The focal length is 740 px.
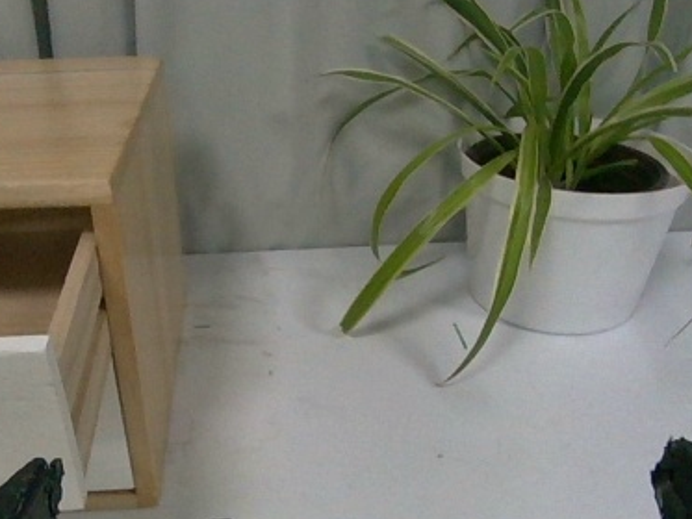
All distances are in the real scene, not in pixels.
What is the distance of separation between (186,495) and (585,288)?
32.8 cm

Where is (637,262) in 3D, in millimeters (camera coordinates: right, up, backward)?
(214, -3, -570)

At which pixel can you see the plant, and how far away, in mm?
(548,88), 616 mm

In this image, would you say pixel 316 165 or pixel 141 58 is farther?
pixel 316 165

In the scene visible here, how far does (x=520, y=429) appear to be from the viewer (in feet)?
1.642

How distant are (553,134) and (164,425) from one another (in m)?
0.350

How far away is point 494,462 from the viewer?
471 mm

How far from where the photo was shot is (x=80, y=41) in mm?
576

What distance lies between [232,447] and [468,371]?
0.186m

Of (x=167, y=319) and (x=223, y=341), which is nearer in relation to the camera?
(x=167, y=319)

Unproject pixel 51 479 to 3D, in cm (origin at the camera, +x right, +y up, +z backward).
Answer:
(-4.0, -3.0, -9.5)

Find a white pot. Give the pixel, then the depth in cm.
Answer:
(585, 265), 55.6 cm

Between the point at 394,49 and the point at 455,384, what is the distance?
0.916 ft

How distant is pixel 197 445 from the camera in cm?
47.4

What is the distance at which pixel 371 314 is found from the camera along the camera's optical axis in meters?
0.620

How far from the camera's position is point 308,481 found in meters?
0.450

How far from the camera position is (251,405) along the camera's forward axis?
0.514 metres

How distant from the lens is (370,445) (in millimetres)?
480

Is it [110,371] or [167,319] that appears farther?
[167,319]
